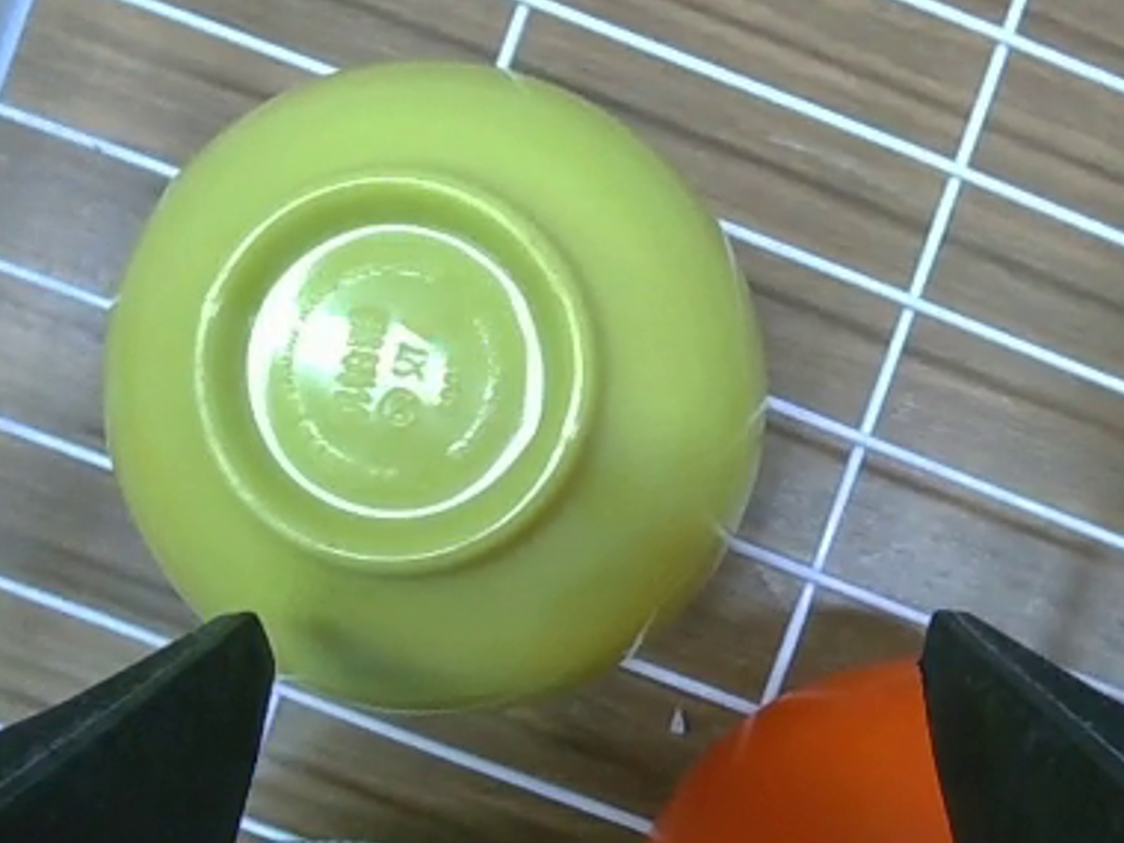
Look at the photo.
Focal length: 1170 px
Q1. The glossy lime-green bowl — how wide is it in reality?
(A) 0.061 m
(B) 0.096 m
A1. B

